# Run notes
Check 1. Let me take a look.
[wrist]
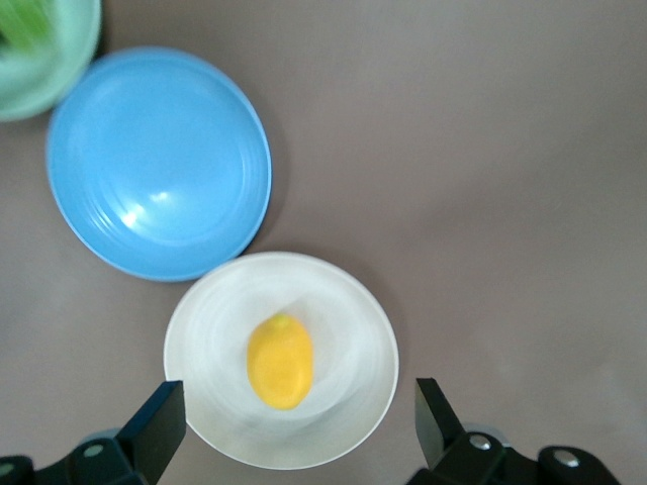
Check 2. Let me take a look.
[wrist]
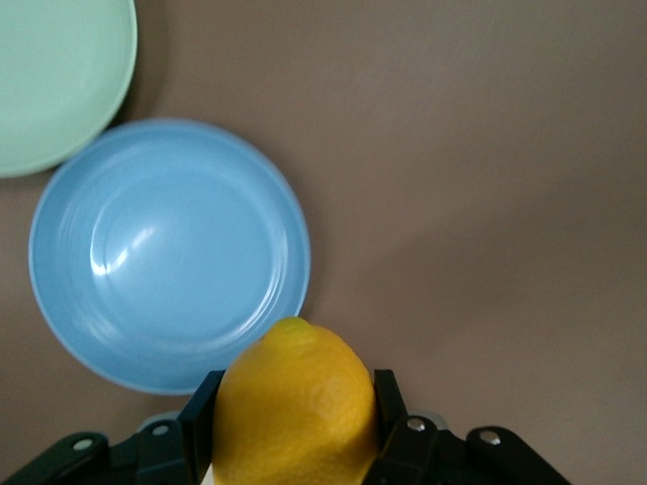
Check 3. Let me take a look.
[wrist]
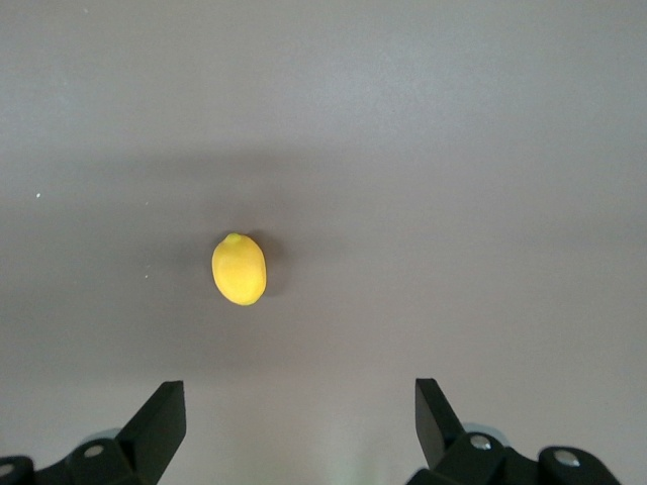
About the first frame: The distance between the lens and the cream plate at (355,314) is 36.4cm.
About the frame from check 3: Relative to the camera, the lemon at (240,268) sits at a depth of 45.4cm.
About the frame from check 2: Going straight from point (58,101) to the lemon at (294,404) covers 28.7cm.
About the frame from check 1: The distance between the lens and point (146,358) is 40.1cm.
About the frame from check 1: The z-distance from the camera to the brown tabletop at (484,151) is 35.4cm.
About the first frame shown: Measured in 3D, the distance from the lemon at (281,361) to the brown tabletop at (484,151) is 26.1cm.
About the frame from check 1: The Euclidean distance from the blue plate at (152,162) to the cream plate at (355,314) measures 23.2cm.
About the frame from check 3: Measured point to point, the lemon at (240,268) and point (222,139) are 15.2cm apart.
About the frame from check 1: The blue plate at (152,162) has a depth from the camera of 35.2cm.
